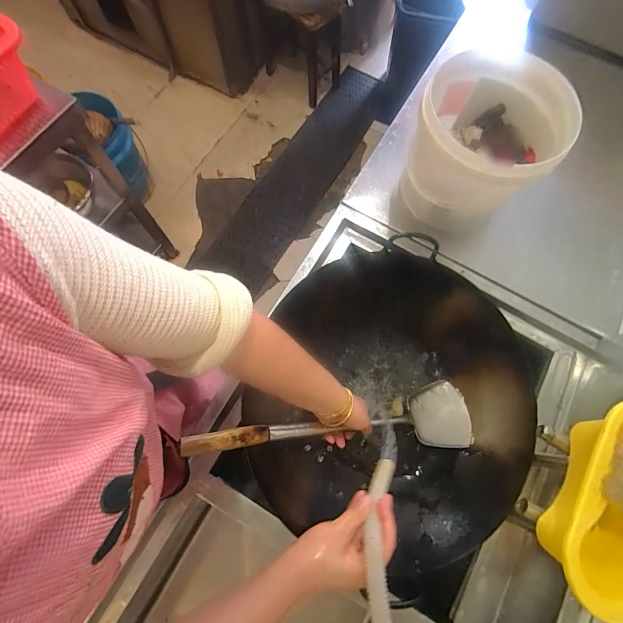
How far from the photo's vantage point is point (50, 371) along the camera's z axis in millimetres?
188

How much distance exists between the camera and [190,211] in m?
1.466

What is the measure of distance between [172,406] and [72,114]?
2.313 ft

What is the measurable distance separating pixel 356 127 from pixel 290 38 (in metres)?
0.444

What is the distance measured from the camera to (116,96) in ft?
4.991

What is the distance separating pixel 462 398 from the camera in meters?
0.681

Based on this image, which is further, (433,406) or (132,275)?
(433,406)

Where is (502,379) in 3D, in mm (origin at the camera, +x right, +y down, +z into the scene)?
(365, 131, 663)

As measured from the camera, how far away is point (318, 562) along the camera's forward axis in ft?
1.198

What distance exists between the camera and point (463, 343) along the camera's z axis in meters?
0.701

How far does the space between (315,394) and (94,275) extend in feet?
0.992

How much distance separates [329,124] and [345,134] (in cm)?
9.4

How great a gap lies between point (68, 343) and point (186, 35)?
1727 millimetres

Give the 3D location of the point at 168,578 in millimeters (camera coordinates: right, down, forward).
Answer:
(-295, 552, 717)

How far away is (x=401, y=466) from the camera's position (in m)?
0.666

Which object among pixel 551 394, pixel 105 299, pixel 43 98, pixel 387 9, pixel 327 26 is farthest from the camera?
pixel 387 9

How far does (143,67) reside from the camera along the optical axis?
5.178 feet

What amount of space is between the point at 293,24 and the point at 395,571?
1679 mm

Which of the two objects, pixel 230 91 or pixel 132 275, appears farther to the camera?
pixel 230 91

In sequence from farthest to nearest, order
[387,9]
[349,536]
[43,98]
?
[387,9] > [43,98] > [349,536]

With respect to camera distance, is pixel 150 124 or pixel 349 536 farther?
pixel 150 124

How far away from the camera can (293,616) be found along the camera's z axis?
795 mm

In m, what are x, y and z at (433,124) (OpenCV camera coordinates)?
(0.184, -0.282, 0.523)
